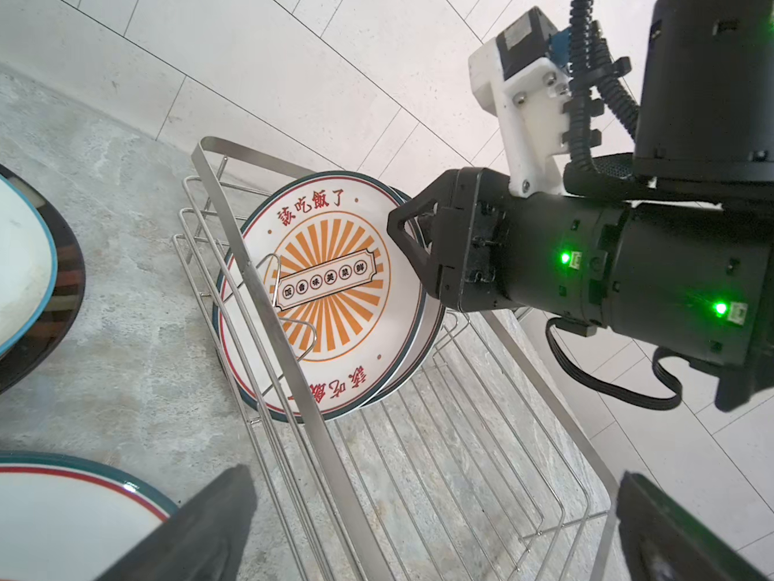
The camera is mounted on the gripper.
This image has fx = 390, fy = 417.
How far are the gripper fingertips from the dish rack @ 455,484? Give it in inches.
13.8
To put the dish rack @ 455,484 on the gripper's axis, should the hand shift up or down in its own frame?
down
